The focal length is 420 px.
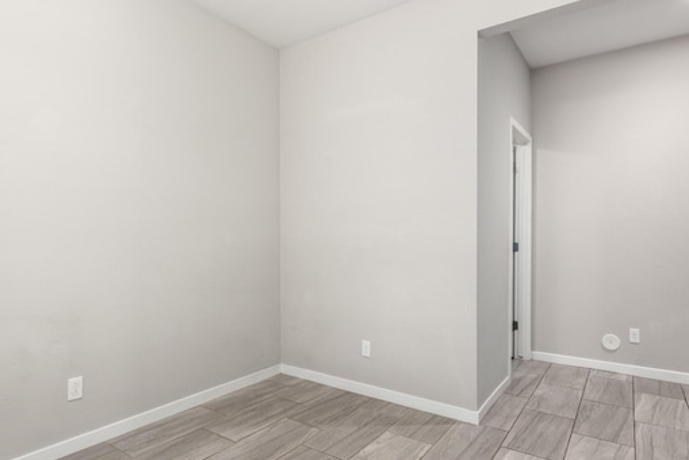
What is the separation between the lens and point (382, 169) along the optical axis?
3.02 m

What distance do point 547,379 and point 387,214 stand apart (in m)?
1.92

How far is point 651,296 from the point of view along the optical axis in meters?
3.39

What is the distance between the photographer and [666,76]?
11.0 ft

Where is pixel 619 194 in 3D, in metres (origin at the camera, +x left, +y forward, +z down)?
(-2.33, 3.55, -0.30)

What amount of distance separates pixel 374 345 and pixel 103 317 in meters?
1.76

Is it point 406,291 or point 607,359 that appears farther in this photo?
point 607,359

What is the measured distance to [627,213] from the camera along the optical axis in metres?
3.51

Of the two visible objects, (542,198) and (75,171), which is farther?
(542,198)

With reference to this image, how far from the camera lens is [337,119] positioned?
327 centimetres

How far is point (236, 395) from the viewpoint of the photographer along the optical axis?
121 inches

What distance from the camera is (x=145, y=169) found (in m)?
2.62

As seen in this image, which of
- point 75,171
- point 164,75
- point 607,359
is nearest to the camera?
point 75,171

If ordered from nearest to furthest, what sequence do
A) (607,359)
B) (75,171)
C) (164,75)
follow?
1. (75,171)
2. (164,75)
3. (607,359)

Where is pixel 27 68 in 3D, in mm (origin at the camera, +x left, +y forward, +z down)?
(1581, 2140, -804)

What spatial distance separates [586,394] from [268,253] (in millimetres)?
2654

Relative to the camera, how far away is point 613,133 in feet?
11.8

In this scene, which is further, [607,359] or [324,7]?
[607,359]

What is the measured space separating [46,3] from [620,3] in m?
3.46

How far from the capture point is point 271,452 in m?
2.25

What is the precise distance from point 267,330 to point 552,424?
2167mm

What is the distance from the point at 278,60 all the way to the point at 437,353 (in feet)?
8.88

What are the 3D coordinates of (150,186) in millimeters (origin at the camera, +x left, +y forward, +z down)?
(1210, 2646, -271)
